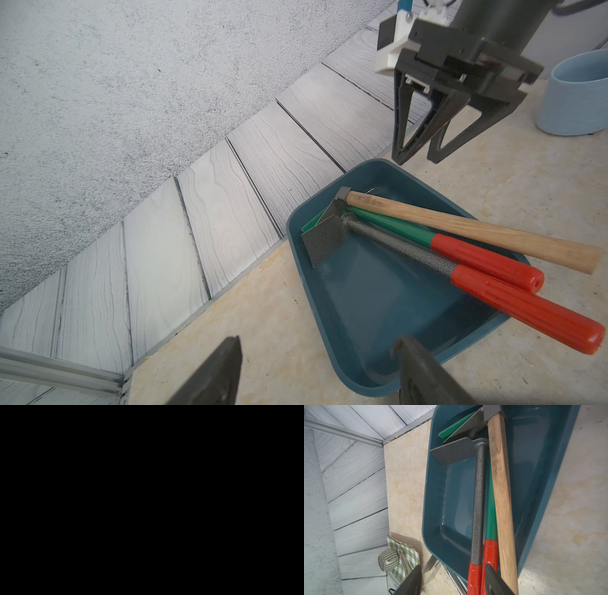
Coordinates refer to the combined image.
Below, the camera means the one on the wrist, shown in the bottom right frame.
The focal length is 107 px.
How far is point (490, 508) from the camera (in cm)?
17.5
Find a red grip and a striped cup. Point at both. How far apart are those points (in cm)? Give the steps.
Red grip: pixel (475, 577), depth ≈ 19.1 cm
Striped cup: pixel (388, 559), depth ≈ 51.7 cm
Difference across the image ≈ 37.6 cm
Depth difference = 51.7 - 19.1 = 32.6 cm
Straight-line distance = √(difference across the image² + depth difference²) = √(37.6² + 32.6²) = 49.8 cm
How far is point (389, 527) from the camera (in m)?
0.65
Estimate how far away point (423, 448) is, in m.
0.39
